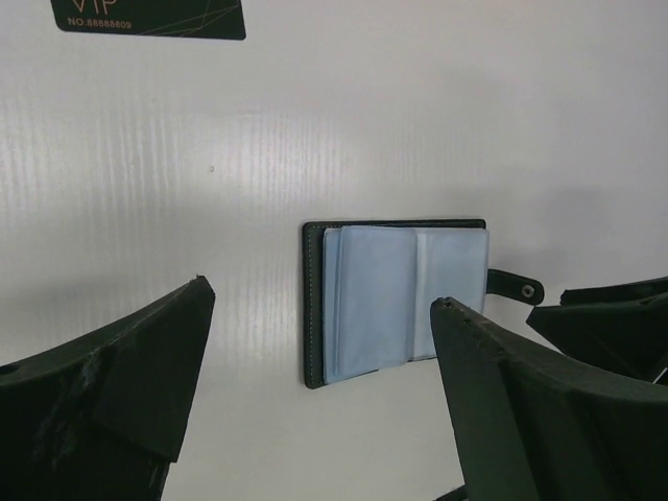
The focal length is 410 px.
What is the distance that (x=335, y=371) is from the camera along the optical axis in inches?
10.15

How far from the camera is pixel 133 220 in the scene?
0.644ft

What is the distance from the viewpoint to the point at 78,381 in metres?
0.076

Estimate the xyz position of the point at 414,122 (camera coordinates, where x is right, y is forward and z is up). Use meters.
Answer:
(0.054, 0.281, 0.092)

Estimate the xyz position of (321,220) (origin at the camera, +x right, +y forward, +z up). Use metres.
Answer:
(-0.009, 0.251, 0.021)

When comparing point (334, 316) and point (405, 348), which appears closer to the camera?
point (334, 316)

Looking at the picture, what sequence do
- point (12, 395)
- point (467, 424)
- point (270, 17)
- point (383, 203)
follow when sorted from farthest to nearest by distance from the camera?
point (383, 203)
point (270, 17)
point (467, 424)
point (12, 395)

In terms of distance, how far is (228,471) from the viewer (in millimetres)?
236

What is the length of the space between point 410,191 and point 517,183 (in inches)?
4.74

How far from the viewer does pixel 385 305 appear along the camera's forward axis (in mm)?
272

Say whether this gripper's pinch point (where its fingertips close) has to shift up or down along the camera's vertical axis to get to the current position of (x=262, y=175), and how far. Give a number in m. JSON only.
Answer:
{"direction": "up", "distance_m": 0.063}

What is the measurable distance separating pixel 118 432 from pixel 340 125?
20.7 cm

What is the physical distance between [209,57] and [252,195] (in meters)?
0.073

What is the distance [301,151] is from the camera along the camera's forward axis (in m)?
0.239

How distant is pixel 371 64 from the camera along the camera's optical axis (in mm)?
258

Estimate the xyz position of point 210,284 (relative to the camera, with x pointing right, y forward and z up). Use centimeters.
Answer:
(-6.8, 21.9, -1.5)

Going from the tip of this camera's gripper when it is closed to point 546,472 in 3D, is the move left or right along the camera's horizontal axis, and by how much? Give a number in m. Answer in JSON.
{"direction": "right", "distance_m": 0.042}

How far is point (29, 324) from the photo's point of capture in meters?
0.179

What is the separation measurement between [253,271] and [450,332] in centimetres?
13.5

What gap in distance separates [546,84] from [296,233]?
0.272 metres

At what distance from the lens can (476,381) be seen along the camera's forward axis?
3.99 inches

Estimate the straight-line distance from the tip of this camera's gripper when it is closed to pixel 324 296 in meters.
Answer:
0.101

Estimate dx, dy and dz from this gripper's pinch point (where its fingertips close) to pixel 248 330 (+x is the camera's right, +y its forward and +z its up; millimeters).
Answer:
(-44, 84, -24)

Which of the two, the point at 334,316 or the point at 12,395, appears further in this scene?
the point at 334,316

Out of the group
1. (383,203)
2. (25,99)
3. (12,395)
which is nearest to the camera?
(12,395)

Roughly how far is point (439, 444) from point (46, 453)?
31.9cm

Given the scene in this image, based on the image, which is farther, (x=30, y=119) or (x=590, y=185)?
(x=590, y=185)
